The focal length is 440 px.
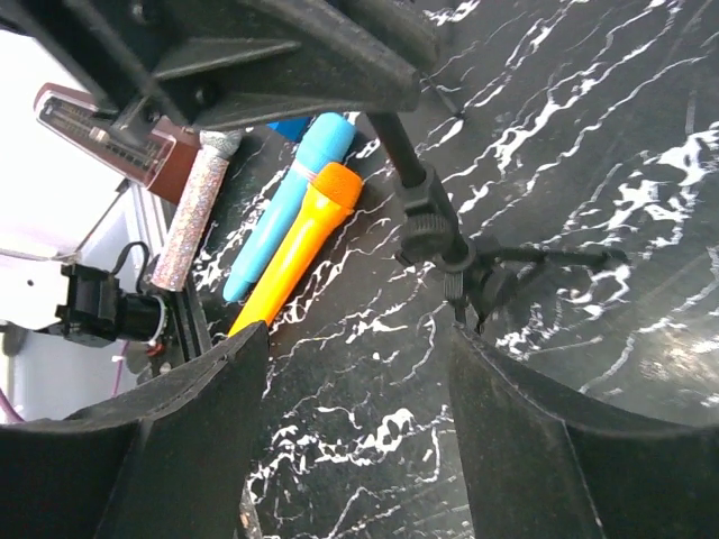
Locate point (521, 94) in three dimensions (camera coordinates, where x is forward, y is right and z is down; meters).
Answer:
(0.360, 0.133, -0.147)

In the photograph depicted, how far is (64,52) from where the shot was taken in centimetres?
12.5

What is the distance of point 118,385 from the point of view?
0.64 meters

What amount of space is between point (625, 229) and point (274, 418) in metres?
0.35

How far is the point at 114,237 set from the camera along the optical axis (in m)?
0.76

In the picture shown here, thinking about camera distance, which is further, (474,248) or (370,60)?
(474,248)

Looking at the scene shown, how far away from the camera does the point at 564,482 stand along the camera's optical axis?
0.206 feet

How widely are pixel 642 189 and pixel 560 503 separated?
0.961ft

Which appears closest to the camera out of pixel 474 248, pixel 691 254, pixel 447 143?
pixel 474 248

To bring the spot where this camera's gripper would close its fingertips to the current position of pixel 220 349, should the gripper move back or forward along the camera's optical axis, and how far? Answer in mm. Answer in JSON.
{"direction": "back", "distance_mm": 35}

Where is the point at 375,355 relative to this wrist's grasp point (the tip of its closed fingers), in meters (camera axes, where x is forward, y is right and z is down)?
(0.239, 0.015, 0.052)

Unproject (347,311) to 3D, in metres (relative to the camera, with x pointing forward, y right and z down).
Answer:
(0.418, -0.012, 0.036)

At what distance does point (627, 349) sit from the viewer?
0.28 m

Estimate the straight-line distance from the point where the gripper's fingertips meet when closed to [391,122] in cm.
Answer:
7.5

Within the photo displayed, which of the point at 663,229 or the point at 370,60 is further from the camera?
the point at 663,229

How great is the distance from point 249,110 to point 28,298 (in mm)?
435

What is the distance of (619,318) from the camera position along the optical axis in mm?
284

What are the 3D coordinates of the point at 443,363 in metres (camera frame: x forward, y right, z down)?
(0.350, 0.066, 0.071)

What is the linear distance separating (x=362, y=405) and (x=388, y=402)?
0.088ft

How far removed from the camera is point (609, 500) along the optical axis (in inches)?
2.24

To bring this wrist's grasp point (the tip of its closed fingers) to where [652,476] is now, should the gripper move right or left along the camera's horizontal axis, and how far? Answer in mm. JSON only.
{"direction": "right", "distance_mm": 34}

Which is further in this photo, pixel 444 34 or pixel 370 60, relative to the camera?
pixel 444 34

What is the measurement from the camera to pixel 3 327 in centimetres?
92.6

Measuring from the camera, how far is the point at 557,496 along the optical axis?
0.213 feet

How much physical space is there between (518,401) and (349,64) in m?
0.10

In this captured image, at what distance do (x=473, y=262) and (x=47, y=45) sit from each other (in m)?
0.19

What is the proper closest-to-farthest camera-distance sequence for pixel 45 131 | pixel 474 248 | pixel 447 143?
pixel 474 248
pixel 447 143
pixel 45 131
